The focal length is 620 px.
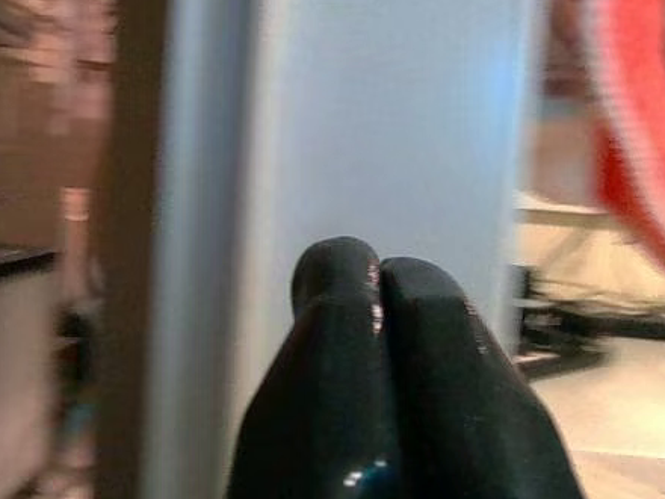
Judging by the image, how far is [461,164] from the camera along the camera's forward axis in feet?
0.987

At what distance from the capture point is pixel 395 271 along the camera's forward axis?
0.284 feet

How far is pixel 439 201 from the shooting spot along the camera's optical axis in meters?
0.305

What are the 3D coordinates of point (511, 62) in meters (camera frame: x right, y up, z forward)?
(0.086, 0.090, 0.291)

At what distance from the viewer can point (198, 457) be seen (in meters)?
0.346

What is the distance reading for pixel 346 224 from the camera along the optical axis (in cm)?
30.6

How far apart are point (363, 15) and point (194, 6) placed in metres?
0.086

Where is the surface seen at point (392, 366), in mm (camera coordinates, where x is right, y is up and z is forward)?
(7, -13, 69)

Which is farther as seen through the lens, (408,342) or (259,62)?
(259,62)

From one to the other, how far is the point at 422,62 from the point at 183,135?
0.123 meters

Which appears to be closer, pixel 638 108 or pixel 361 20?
pixel 361 20

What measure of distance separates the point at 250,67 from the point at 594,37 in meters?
0.277

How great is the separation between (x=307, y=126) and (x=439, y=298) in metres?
0.227

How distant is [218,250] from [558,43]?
31.3 cm

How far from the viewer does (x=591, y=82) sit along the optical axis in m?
0.458

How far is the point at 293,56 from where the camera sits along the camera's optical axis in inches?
11.36

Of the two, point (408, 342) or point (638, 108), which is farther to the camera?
point (638, 108)

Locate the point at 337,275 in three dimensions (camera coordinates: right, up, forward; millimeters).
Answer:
(1, -4, 85)

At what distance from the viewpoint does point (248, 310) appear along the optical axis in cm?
31.5

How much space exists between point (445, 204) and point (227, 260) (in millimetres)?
113

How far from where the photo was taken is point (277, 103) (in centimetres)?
29.0

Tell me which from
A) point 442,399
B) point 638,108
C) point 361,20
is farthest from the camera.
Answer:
point 638,108

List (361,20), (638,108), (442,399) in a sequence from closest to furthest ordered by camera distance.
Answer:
1. (442,399)
2. (361,20)
3. (638,108)
